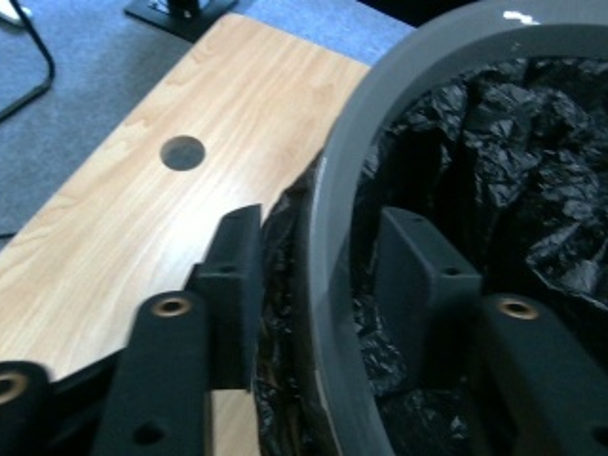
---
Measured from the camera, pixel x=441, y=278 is 7 cm away.
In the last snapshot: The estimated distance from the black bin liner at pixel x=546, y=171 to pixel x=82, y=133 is 130 cm.
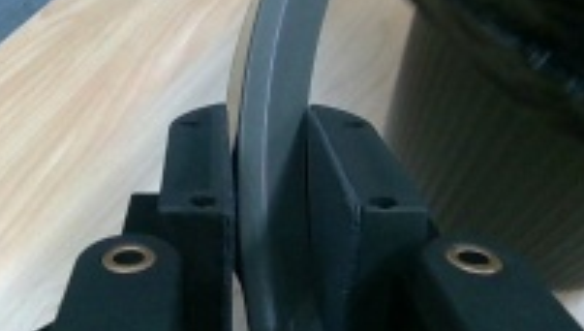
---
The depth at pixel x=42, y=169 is 45 cm.
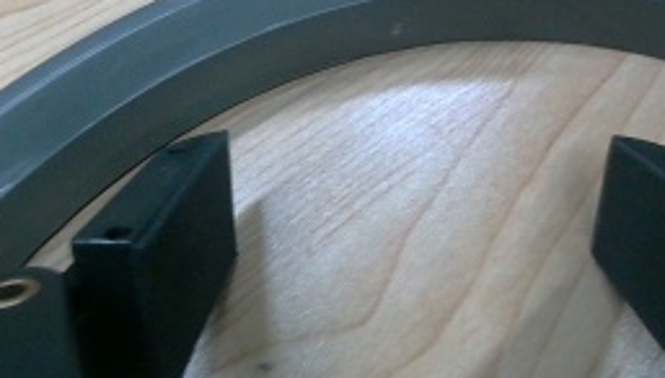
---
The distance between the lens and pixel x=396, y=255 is 11 cm.
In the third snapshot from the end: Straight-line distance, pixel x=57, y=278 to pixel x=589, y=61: 42 cm.
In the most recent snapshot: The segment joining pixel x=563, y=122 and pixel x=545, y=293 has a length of 4 cm.
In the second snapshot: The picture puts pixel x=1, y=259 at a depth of 41 cm.
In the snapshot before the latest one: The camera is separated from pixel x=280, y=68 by 10 cm.
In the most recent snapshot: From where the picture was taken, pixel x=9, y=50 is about 13 cm away.
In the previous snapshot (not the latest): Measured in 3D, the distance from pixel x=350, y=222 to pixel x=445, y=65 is 25 cm.
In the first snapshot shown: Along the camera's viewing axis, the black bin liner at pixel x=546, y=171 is 15 cm out.
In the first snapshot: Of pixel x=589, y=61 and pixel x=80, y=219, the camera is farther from pixel x=80, y=219.
